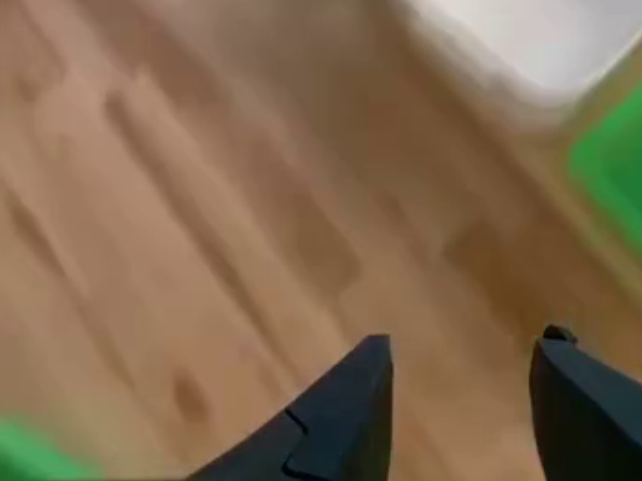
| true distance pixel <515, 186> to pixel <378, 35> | 0.15 m. |
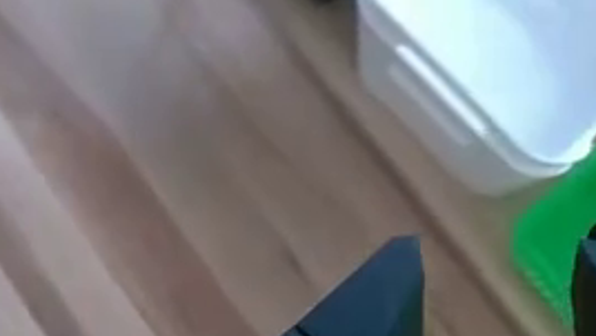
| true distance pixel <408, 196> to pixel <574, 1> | 0.17 m. |
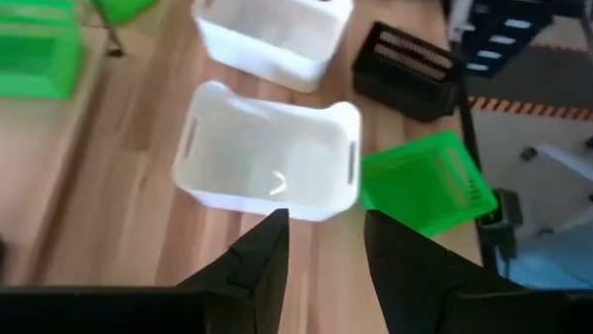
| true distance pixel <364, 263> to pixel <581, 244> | 1.49 m. |
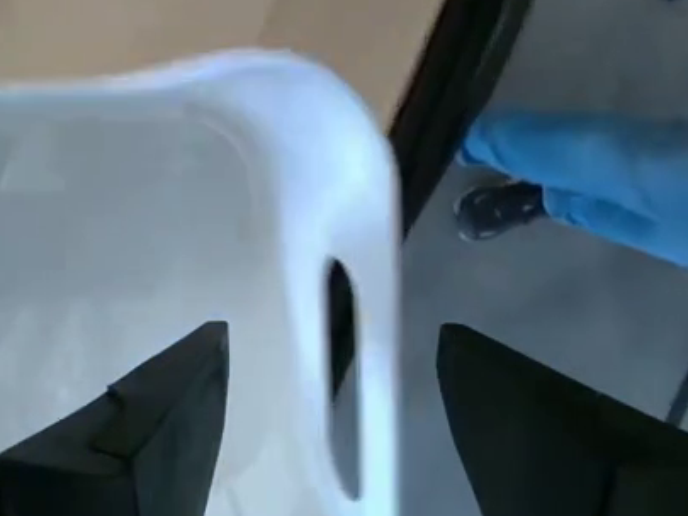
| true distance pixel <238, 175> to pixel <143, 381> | 0.11 m. |
